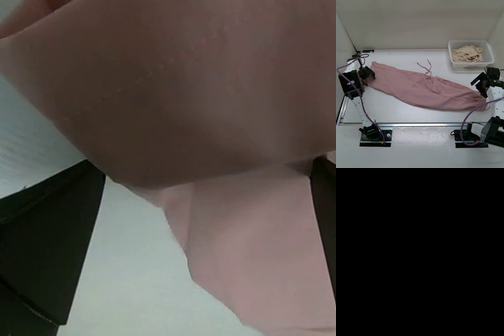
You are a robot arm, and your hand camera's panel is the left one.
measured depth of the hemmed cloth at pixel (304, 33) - 10.5 centimeters.
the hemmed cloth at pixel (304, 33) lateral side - Right.
